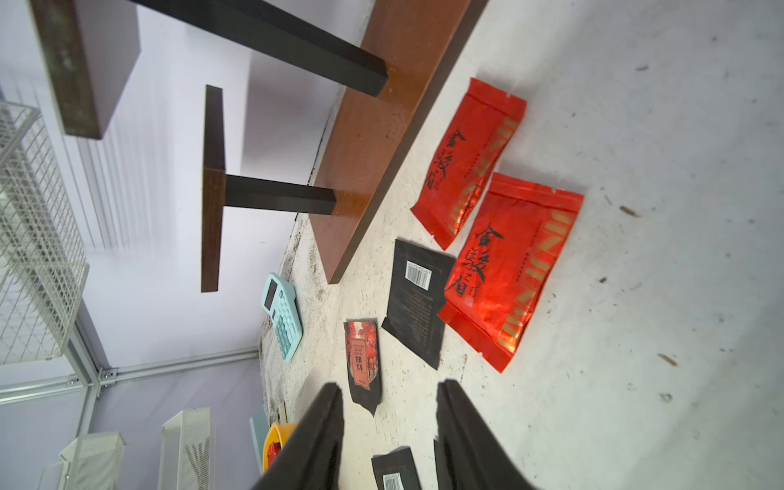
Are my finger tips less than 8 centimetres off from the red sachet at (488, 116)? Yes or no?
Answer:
no
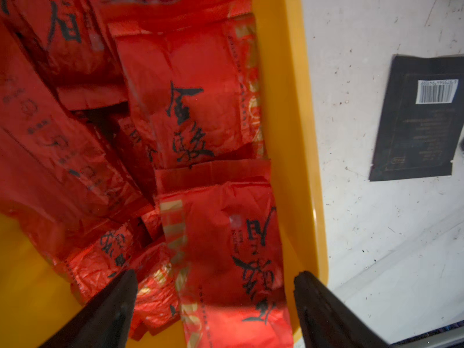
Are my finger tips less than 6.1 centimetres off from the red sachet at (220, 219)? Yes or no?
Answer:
yes
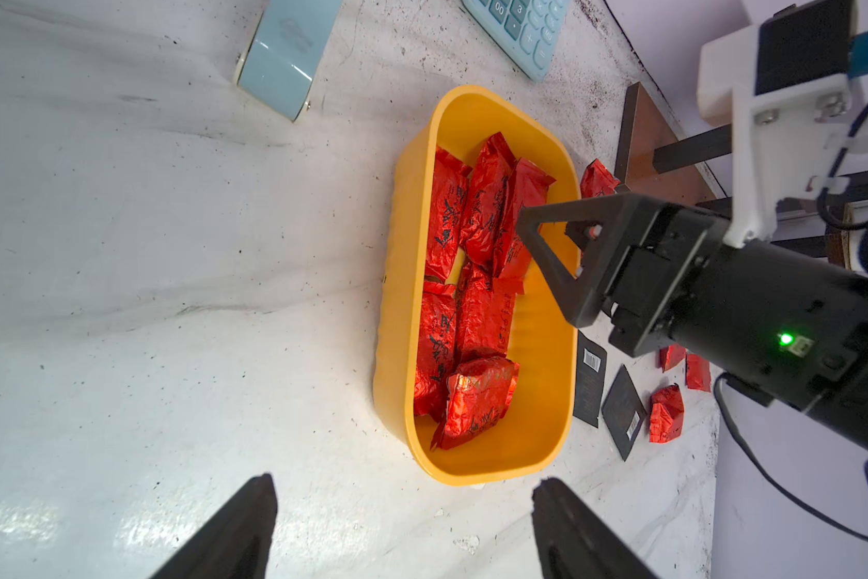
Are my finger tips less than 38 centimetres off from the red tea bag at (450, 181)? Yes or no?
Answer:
yes
